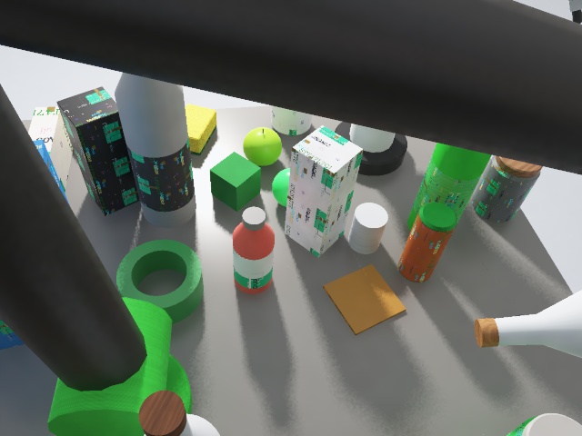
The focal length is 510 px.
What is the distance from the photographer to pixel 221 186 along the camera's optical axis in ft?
2.727

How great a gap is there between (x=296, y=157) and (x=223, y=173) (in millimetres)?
176

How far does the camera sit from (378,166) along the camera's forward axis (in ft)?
2.958

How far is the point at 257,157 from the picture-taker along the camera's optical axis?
2.893 feet

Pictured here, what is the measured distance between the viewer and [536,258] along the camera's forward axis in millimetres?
827

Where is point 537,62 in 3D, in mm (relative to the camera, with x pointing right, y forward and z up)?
(125, 256, 79)

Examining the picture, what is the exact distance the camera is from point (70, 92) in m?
2.057

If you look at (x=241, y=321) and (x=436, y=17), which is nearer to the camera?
(x=436, y=17)

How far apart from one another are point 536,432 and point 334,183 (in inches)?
14.24

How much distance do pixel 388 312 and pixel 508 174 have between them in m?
0.291

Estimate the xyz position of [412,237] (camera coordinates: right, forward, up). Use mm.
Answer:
(174, 725, -28)

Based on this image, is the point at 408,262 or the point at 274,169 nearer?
the point at 408,262

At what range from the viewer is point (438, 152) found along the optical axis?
71.8 cm

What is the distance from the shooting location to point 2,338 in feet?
2.132

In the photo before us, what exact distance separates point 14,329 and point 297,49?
315 millimetres

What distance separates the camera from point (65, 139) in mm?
875

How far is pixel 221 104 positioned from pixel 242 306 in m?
1.481

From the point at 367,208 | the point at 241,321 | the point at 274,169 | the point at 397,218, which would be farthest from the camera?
the point at 274,169

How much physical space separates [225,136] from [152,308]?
487 millimetres

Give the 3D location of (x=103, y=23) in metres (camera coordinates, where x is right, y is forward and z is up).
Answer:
(-0.075, 0.203, 0.078)

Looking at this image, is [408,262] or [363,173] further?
[363,173]

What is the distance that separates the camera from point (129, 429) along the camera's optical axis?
0.511 m

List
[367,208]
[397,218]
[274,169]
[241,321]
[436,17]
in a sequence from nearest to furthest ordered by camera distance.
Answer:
[436,17] < [241,321] < [367,208] < [397,218] < [274,169]
